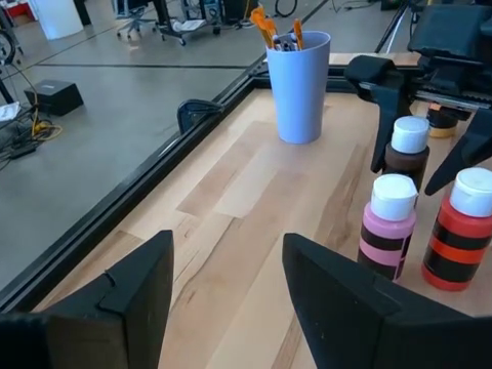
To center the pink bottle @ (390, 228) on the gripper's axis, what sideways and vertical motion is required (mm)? right by 122, then down by 49
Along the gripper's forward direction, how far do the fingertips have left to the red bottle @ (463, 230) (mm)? 103
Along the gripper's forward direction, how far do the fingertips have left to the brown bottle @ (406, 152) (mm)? 177
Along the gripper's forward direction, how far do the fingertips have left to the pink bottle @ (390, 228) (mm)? 109
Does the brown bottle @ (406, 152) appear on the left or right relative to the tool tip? right
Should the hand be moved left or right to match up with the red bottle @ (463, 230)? right
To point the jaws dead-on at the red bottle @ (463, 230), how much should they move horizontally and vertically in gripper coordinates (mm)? right by 169, then down by 48
